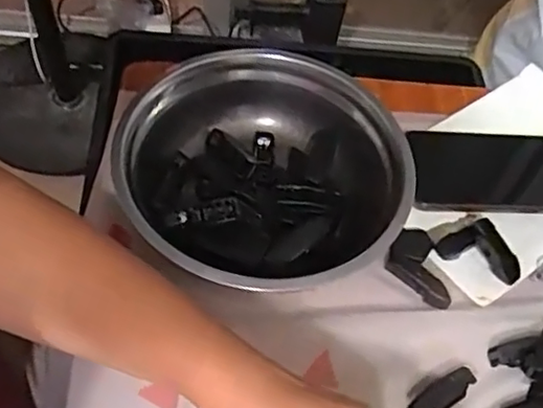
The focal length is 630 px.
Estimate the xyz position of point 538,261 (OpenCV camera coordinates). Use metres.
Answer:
(0.205, 0.044, 0.476)

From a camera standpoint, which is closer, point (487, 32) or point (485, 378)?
point (485, 378)

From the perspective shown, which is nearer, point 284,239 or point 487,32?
point 284,239

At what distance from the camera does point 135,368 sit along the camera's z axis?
0.324 meters

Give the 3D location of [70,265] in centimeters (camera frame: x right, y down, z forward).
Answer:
(-10.7, 3.3, 33.8)

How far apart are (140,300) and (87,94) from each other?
1.055 metres

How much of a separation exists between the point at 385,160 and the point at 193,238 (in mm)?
155

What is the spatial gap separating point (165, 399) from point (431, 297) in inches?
7.75

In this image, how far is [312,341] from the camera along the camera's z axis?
0.423m

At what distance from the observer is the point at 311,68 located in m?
0.496

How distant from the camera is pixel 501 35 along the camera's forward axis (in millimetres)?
1196

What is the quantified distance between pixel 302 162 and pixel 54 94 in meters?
0.869

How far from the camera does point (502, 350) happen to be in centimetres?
42.7

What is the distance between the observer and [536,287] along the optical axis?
1.541 ft

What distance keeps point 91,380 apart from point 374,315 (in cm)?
19.1

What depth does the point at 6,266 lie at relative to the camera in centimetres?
34.5

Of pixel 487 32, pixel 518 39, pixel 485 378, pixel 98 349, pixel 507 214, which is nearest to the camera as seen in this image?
pixel 98 349

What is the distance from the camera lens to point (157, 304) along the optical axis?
323mm

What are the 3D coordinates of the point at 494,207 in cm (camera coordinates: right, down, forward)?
(17.6, 0.3, 49.3)

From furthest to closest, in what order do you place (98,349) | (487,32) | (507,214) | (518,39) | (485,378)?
1. (487,32)
2. (518,39)
3. (507,214)
4. (485,378)
5. (98,349)

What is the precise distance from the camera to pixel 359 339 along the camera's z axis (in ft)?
1.403

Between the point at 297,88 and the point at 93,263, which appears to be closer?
the point at 93,263

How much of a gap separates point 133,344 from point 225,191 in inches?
6.59
